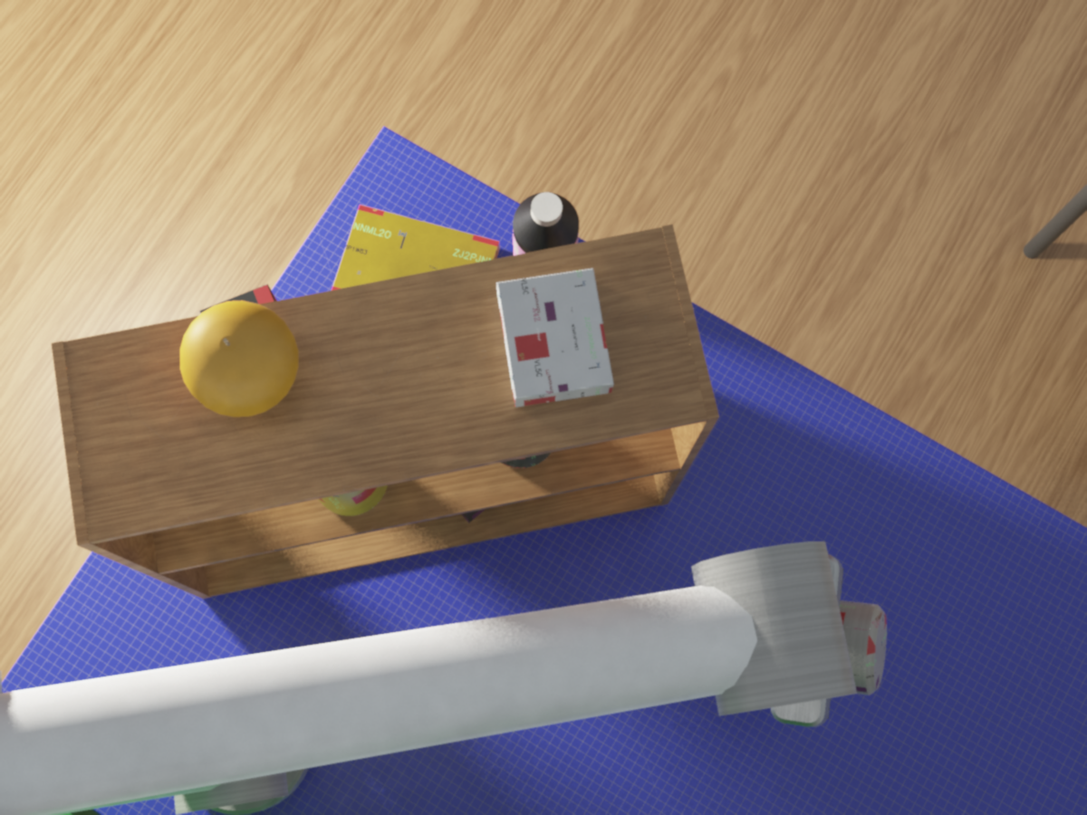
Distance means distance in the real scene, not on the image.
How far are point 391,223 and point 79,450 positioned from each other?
1.726ft

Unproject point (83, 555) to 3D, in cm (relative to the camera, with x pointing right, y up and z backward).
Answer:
(-71.5, -23.0, -213.6)

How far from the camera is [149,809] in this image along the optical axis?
1.333 metres

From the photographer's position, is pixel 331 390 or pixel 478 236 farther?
pixel 478 236

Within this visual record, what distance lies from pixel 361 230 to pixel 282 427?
47.5cm

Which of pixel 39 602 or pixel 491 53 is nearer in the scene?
pixel 39 602

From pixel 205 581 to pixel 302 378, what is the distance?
420 millimetres

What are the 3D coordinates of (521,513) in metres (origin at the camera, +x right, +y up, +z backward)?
(-0.023, -0.108, -1.395)

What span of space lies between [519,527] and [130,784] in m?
0.604

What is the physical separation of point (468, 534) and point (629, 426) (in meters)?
0.408

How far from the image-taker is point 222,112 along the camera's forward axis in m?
2.313

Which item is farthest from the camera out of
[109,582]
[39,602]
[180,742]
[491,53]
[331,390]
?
[491,53]

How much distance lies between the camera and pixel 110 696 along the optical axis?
2.783ft

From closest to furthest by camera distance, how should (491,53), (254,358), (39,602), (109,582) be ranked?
(254,358) < (109,582) < (39,602) < (491,53)

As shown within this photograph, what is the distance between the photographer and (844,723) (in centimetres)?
135.8

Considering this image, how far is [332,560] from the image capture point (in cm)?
138.2

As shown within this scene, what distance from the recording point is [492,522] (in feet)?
4.571

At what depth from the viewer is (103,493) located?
3.308ft

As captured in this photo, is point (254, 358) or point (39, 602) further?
point (39, 602)

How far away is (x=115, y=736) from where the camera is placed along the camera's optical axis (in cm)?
83.6

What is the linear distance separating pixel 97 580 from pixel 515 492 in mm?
472

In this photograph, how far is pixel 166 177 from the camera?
89.94 inches

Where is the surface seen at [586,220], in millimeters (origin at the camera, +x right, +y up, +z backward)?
(71, 310, -2274)
